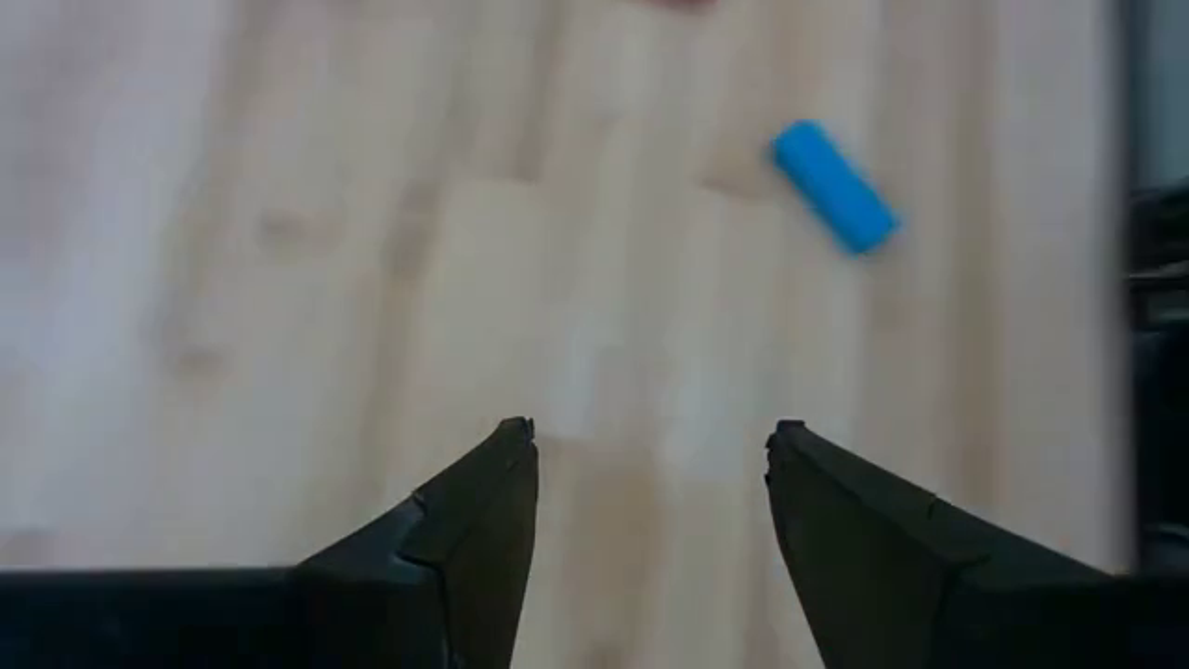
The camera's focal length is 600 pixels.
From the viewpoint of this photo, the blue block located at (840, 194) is 310 millimetres away.
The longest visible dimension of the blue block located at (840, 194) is 77 millimetres.
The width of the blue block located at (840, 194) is 27 millimetres.
